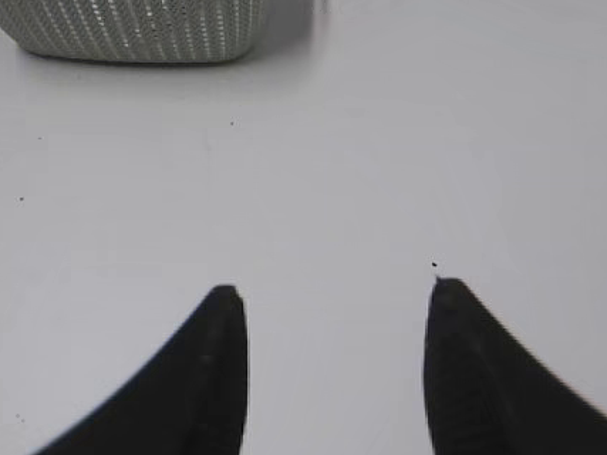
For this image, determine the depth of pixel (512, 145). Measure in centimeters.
approximately 43.2 cm
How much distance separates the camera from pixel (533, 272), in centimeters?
approximately 37.9 cm
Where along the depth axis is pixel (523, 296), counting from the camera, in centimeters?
approximately 37.1 cm
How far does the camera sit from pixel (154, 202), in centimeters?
approximately 41.9 cm
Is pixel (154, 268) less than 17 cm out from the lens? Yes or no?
no
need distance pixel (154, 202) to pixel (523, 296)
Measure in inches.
approximately 8.6 in
